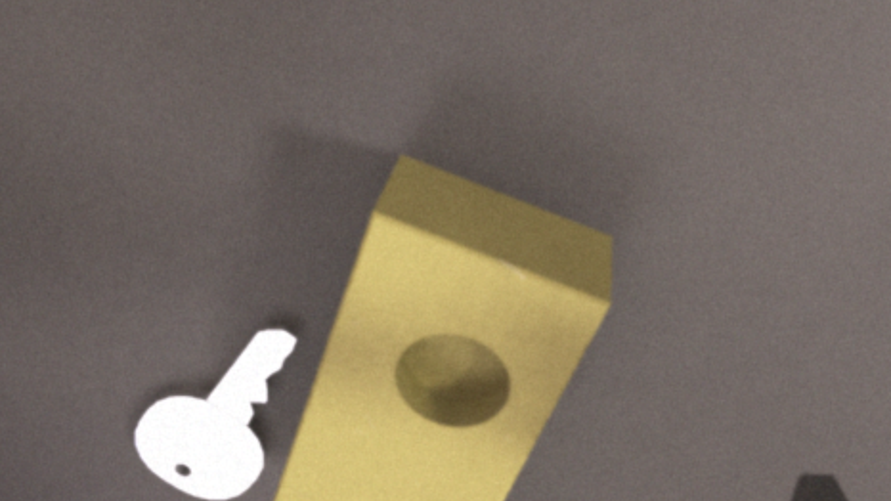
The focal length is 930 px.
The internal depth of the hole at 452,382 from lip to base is 7mm.
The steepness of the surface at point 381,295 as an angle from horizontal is 0 deg.
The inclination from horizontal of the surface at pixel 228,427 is 2 deg.
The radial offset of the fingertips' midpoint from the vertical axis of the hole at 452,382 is 8mm.
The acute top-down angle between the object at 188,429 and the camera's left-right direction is 55 deg.
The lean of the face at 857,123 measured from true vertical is 90 deg.
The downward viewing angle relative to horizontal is 59 deg.
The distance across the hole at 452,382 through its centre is 18mm.
